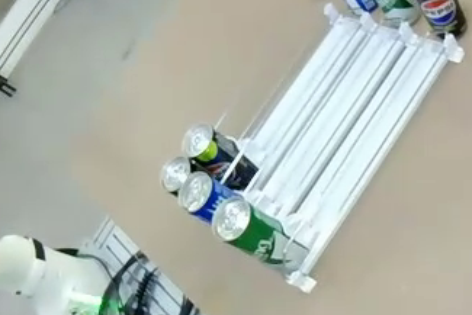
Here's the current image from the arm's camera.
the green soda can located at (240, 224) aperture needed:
4.6 centimetres
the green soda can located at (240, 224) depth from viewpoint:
56.8 centimetres
